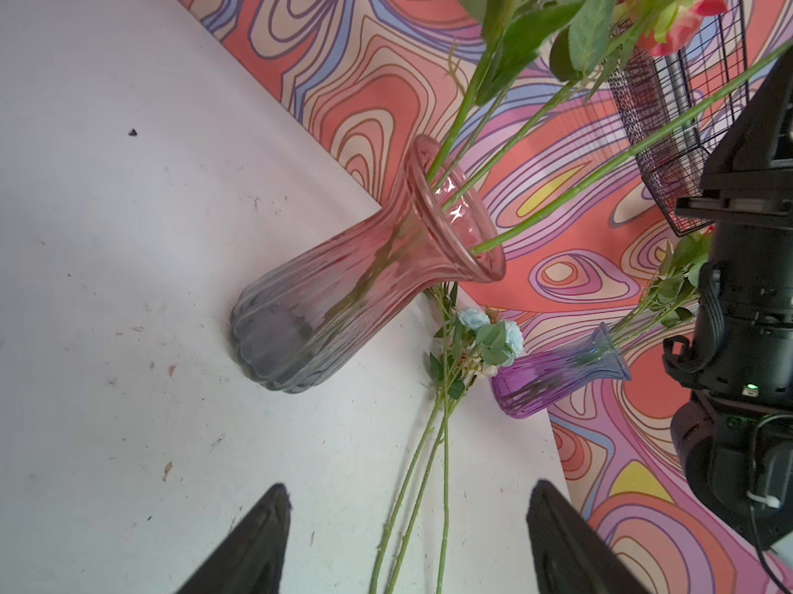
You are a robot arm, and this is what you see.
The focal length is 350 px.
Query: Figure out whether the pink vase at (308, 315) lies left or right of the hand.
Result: left
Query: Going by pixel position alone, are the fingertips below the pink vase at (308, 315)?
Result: yes
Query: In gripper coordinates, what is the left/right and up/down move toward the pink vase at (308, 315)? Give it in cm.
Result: 6.9 to the left; 3.2 down
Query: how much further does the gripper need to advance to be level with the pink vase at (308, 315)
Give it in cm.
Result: 16.5
